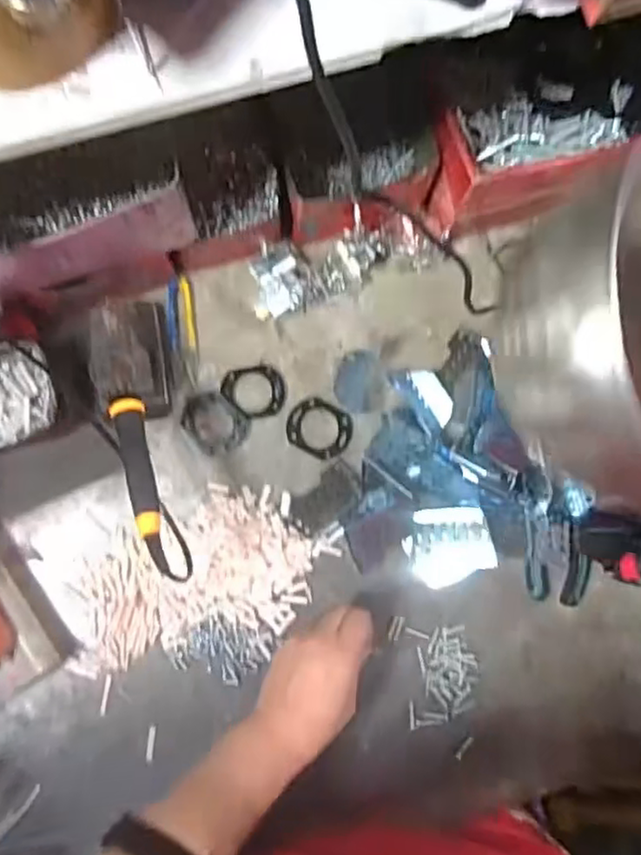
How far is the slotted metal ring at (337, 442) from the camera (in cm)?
60.2
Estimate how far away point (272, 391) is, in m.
0.603
